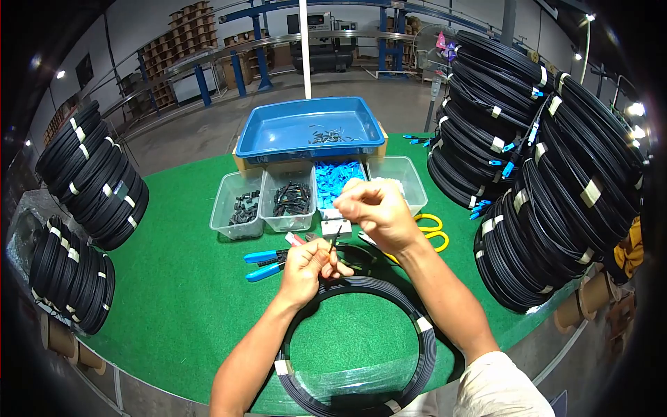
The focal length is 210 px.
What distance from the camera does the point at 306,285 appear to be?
27.5cm

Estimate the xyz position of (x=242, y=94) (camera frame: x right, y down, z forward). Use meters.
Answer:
(-1.617, -2.118, 3.229)

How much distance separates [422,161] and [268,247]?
0.516m

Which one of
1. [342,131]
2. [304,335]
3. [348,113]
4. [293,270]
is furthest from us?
[348,113]

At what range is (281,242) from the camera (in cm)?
45.5

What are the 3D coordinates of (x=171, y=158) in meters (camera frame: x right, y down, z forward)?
(-1.766, -0.578, 1.818)

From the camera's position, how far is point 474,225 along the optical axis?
459 millimetres

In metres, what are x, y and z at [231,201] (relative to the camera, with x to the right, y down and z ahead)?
(-0.266, -0.024, 0.522)

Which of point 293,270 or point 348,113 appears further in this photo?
point 348,113

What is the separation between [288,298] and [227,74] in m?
5.020

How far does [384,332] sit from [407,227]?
0.213m

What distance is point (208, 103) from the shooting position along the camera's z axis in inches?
127.54

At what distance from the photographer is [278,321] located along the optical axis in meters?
0.269

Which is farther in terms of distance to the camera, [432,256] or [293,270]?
[293,270]

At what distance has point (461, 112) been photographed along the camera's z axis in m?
0.369

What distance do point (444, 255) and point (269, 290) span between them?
1.243 ft

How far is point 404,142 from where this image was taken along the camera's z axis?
678mm

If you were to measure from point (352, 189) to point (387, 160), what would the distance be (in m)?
0.387

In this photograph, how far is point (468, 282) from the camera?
37.0cm

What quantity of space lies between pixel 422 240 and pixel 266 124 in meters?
0.571

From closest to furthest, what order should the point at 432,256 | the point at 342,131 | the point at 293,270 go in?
the point at 432,256, the point at 293,270, the point at 342,131

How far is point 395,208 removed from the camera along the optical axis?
0.783 ft

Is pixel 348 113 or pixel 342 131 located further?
pixel 348 113
